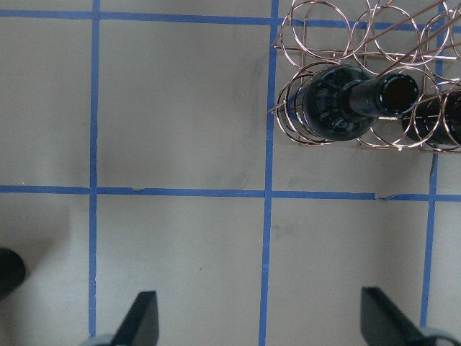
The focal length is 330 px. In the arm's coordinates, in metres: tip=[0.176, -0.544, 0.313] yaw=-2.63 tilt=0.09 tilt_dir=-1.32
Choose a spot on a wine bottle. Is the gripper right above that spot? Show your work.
Wine bottle: pixel (344, 101)
Where the gripper would land: (236, 214)
Error right in the picture ≈ 0.083 m
Error up in the picture ≈ 0.116 m
Picture right, in the arm's axes = (cos(yaw), sin(yaw)) = (cos(-2.63), sin(-2.63)) = (-0.872, -0.490)
Picture up, in the arm's axes = (-sin(yaw), cos(yaw)) = (0.490, -0.872)
Move = error right · picture right + error up · picture up = 0.083 · (-0.872, -0.490) + 0.116 · (0.490, -0.872) = (-0.016, -0.142) m
Target = tip + move = (0.176, -0.544) + (-0.016, -0.142) = (0.160, -0.686) m
Length of the move = √((-0.016)² + (-0.142)²) = 0.143 m
Lined up (within 0.02 m)? 0.143 ≥ 0.02, so no
